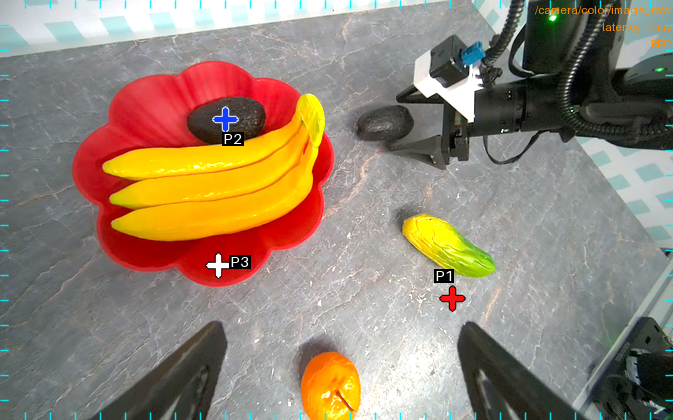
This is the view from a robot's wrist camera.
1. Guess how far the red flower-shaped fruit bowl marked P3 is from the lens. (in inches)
Around 9.3in
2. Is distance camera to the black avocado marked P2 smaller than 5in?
No
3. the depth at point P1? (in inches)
Around 13.0in
